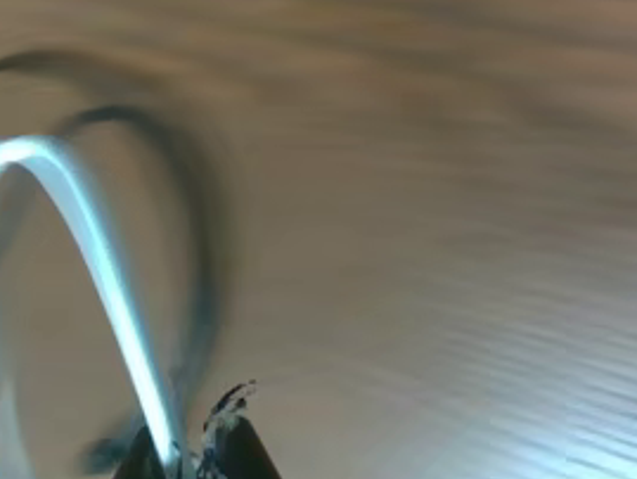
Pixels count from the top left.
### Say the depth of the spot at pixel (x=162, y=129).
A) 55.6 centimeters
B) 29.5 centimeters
B

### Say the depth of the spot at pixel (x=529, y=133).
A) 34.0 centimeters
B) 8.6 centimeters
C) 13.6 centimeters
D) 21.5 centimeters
D

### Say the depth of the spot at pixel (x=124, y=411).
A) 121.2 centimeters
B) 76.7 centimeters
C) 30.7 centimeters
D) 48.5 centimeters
C

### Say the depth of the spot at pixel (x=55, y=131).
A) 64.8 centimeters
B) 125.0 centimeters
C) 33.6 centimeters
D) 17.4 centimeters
C

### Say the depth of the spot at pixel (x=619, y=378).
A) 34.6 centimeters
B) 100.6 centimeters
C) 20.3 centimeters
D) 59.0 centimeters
C

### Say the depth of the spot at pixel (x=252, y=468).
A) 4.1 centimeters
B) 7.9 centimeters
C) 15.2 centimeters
B

